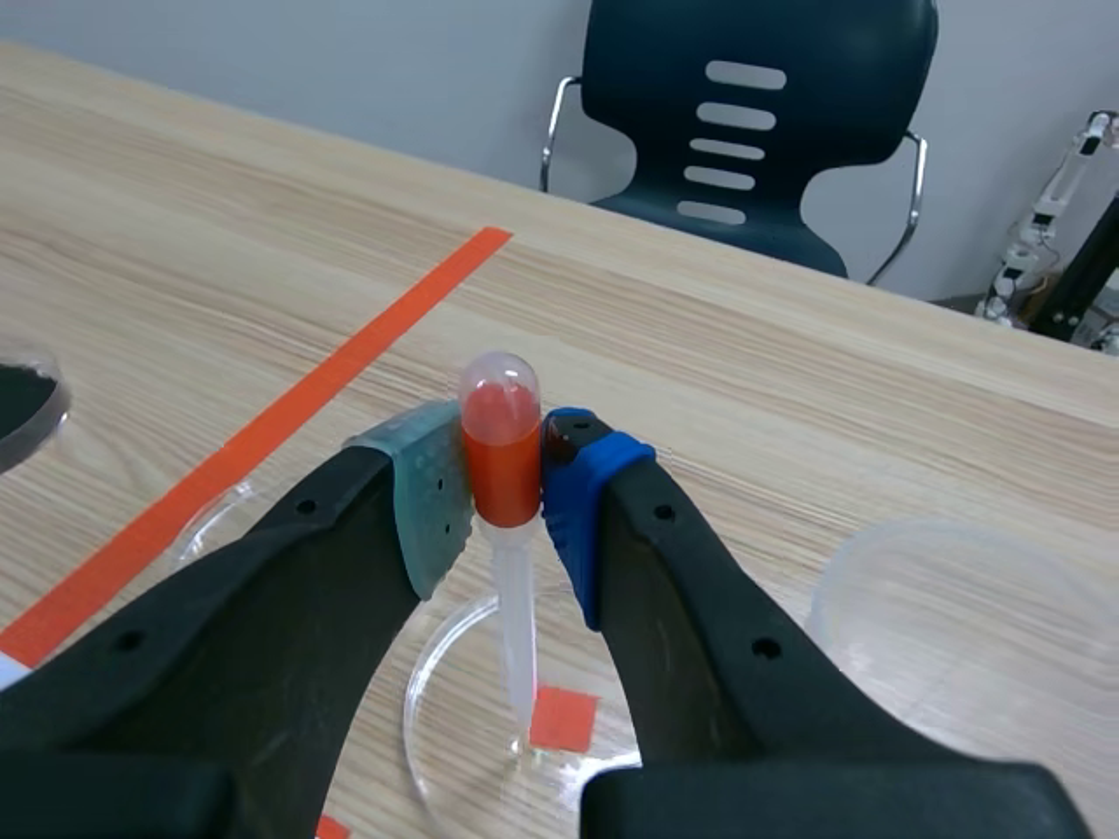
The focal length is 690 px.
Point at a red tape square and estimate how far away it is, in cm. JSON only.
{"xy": [565, 712], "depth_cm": 21.9}
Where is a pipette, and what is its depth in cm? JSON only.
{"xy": [499, 394], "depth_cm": 10.9}
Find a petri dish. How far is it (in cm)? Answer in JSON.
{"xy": [969, 630], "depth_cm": 25.5}
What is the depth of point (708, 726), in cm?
6.4
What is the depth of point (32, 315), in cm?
33.5
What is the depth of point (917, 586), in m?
0.268
